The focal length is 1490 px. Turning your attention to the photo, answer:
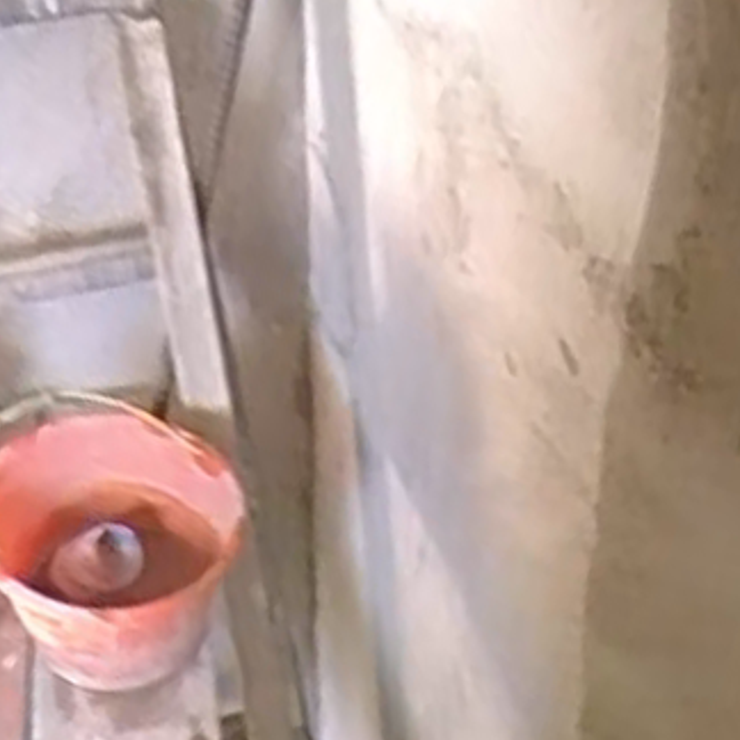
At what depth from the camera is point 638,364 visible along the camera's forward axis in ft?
3.473

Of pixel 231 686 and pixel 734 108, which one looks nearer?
pixel 734 108

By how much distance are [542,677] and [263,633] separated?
2.063 ft

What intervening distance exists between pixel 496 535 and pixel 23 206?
0.749 meters

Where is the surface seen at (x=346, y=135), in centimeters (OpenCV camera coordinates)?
(-2.6, -26.6, 172.2)

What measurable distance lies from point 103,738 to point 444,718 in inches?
16.86

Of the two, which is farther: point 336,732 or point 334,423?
point 336,732

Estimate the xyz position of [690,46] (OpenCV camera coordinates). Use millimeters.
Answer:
(185, -186, 855)

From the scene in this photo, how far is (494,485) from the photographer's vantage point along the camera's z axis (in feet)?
4.826

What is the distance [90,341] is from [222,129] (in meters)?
0.335

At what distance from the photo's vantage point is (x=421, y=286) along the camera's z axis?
1.553 metres

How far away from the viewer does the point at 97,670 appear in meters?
1.594

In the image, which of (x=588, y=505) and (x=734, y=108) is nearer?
(x=734, y=108)

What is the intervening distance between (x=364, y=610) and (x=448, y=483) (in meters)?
0.532

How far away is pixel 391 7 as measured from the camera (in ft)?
4.863

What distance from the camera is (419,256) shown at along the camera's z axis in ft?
5.066

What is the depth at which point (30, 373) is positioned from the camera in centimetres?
201.7

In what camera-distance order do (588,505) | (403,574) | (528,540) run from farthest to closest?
(403,574) → (528,540) → (588,505)

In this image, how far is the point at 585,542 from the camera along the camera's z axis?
49.68 inches

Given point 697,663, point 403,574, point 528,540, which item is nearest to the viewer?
point 697,663

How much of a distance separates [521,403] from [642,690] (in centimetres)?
29.3

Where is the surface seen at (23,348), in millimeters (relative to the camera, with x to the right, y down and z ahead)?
(-447, -27, 1984)

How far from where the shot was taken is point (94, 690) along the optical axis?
164.3 cm
